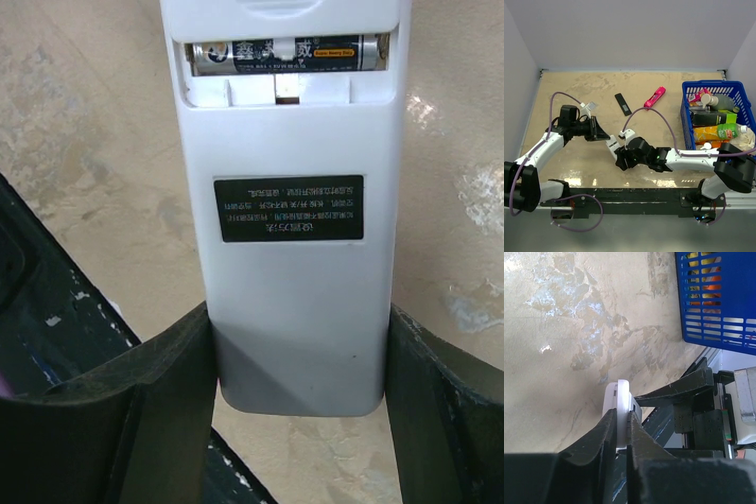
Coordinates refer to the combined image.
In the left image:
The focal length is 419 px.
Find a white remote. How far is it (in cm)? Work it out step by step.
Position in the image: (288, 287)
Edge pixels: (192, 208), (397, 208)
Span in pixels = 397 - 192 = 205 px
Real span ≈ 5.3 cm
Distance = focal length × real span / span in pixels = 419 × 5.3 / 205 = 10.8 cm
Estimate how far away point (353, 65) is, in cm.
9.1
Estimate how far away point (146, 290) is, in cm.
24.0
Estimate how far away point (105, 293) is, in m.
0.250
